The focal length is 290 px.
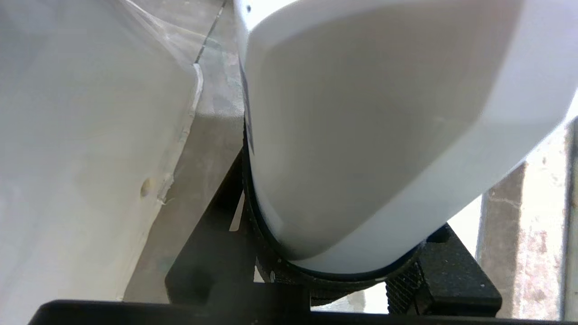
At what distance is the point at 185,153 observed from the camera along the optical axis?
0.908ft

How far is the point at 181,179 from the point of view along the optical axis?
0.891ft

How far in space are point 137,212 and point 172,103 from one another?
0.10 m

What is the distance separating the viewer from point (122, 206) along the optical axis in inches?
9.06

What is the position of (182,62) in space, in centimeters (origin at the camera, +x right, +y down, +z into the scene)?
(-10.5, -9.9, 28.2)

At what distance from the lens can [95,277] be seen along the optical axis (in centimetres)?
21.8

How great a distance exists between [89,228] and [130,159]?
5.8 centimetres

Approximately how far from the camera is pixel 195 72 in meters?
0.29

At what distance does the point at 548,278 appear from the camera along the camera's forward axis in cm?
25.5

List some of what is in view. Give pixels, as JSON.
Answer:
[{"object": "smooth white plastic bottle", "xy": [361, 136]}]

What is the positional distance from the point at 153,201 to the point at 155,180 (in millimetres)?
19

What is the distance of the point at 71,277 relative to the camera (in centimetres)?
20.4

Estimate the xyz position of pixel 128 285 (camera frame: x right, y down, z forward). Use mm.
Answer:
(-138, 102, 245)

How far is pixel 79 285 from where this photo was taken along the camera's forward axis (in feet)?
0.69

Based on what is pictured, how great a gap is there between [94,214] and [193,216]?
7.8cm
